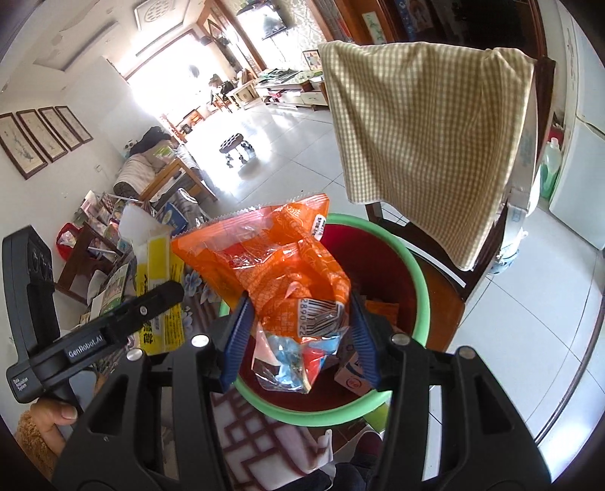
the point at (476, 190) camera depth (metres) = 0.29
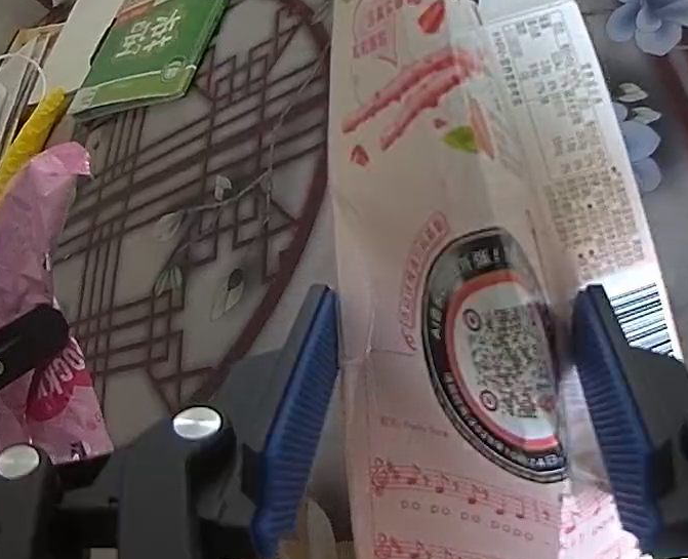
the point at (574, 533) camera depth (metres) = 0.12
